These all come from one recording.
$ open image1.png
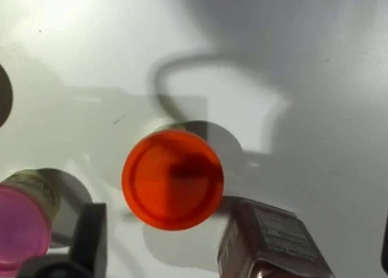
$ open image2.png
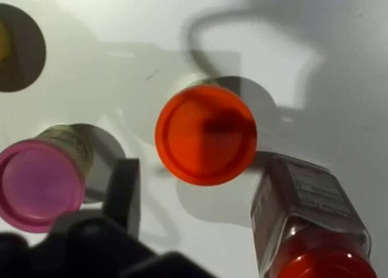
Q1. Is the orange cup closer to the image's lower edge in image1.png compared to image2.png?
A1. yes

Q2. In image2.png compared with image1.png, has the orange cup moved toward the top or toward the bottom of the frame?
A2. toward the top

